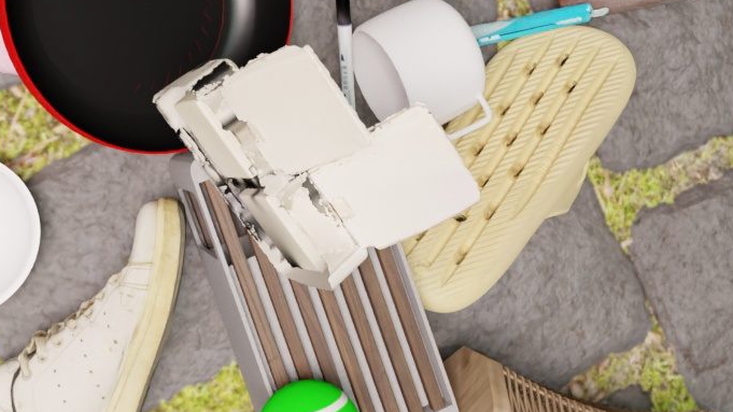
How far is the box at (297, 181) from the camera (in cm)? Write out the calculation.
Opposite edges: (211, 60), (361, 264)
Actual span across the view ≈ 14.0 cm
Apparent span = √((361 − 211)² + (264 − 60)²) = 253 px
Focal length ≈ 990 px
Distance from the camera = focal length × actual span ÷ apparent span = 990 × 14.0 ÷ 253 = 54.8 cm
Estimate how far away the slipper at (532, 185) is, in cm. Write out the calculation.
Opposite edges: (588, 26), (433, 311)
Actual span across the view ≈ 25.0 cm
Apparent span = √((588 − 433)² + (311 − 26)²) = 324 px
Distance from the camera = focal length × actual span ÷ apparent span = 990 × 25.0 ÷ 324 = 76.4 cm
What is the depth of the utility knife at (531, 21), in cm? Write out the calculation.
Opposite edges: (474, 36), (607, 8)
Actual span across the view ≈ 10.6 cm
Apparent span = √((607 − 474)² + (36 − 8)²) = 136 px
Distance from the camera = focal length × actual span ÷ apparent span = 990 × 10.6 ÷ 136 = 77.2 cm
